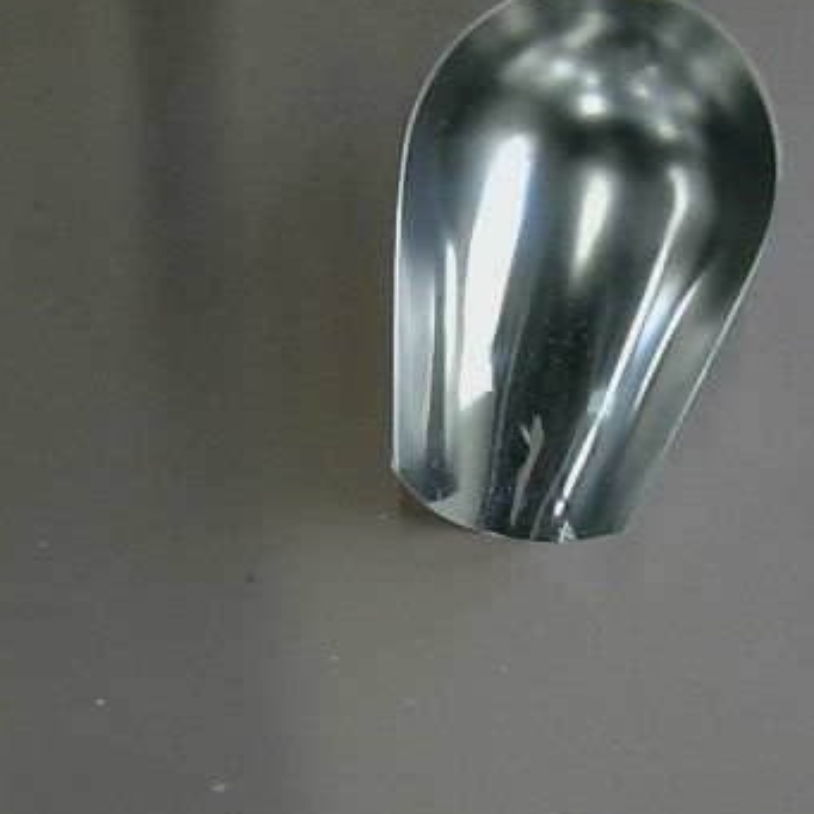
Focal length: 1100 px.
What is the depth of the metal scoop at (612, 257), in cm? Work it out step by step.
True size ≈ 9.5 cm
Opposite edges: (394, 245), (752, 265)
Size in the image = √((752 - 394)² + (265 - 245)²) = 359 px
Depth = focal length × true size / size in the image = 1100 × 9.5 / 359 = 29.1 cm
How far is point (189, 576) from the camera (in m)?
0.323
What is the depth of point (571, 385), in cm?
30.4
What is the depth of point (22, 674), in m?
0.323
